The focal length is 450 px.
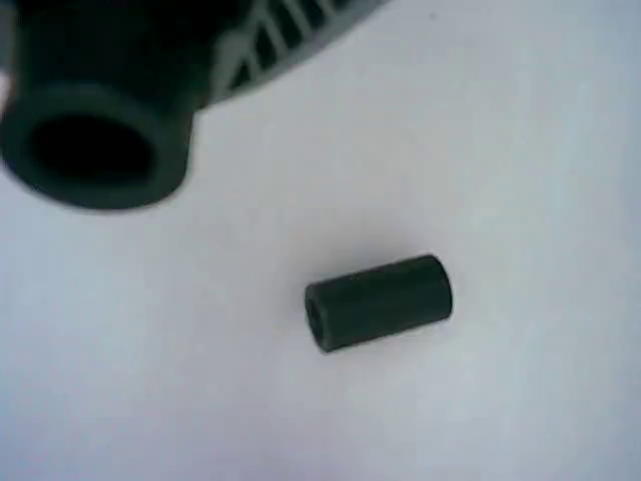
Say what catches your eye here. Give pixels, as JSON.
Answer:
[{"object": "loose sleeve", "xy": [379, 301]}]

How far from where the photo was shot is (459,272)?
0.24 m
